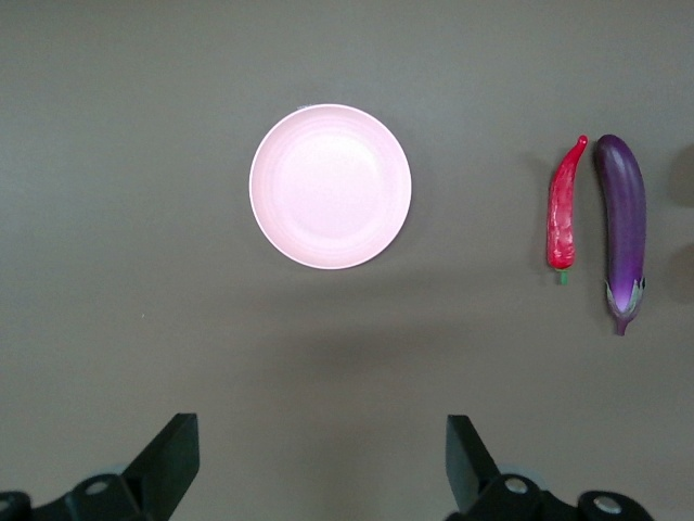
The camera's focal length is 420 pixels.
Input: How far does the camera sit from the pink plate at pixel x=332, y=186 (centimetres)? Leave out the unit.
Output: 52.7
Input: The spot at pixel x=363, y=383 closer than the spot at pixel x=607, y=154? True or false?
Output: false
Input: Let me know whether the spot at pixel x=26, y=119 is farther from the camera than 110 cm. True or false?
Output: false
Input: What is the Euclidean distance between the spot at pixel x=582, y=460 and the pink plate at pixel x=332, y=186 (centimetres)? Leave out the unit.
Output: 50.8
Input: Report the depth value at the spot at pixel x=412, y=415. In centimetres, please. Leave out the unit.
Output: 58.0
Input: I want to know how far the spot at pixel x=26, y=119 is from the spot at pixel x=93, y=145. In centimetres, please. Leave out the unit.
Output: 9.1
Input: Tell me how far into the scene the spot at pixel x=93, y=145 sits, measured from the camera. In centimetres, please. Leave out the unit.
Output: 53.7
